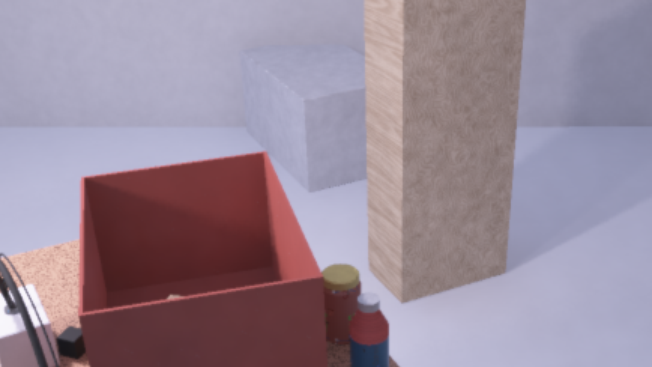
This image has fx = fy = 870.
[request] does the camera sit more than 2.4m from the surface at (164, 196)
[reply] no
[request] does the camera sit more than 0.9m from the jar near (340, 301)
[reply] yes
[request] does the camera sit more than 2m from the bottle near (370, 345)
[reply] no
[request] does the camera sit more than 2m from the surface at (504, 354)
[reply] yes
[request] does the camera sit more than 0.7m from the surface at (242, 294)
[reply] yes
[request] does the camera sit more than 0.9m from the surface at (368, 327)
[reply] yes
